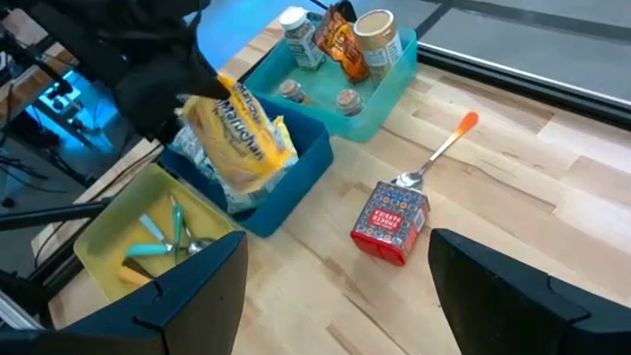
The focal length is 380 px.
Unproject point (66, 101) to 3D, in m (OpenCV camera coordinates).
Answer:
(-1.671, -0.509, 2.535)

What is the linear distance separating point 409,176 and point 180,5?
0.333 m

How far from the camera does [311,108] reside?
568mm

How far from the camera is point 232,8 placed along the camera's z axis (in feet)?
8.813

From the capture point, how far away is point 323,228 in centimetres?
52.7

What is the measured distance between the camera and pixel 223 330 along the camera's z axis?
0.084m

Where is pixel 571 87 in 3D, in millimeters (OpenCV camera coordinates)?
(323, -113, 486)

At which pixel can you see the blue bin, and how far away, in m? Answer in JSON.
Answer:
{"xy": [290, 176], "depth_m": 0.521}

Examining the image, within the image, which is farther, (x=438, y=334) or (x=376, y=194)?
(x=376, y=194)

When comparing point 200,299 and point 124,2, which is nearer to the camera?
point 200,299

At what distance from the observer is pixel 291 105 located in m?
0.597

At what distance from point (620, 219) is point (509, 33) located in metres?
1.614

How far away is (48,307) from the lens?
25.28 inches

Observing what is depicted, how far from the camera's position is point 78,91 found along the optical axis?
8.337 ft

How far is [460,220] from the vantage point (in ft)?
1.508

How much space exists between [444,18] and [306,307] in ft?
6.240

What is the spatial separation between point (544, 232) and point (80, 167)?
244.6 cm

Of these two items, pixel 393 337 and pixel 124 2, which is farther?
pixel 393 337
